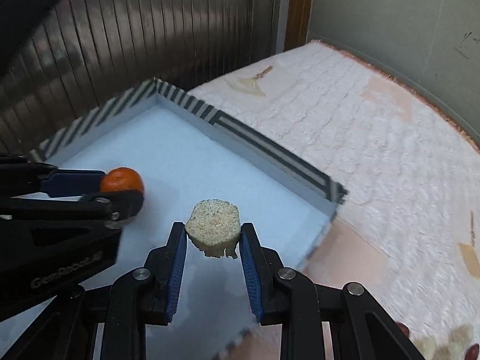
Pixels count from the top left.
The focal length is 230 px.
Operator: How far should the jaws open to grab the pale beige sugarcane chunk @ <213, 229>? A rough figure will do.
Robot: About 3 centimetres, judging by the image.
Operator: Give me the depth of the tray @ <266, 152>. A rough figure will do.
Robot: The camera is 18 centimetres from the tray @ <266, 152>.
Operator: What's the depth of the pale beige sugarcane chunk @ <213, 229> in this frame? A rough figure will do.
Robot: Around 11 centimetres.
